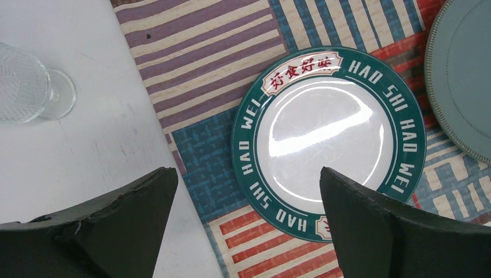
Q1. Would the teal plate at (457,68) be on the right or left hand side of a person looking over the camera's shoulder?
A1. Right

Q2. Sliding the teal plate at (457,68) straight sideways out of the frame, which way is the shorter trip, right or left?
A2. Right

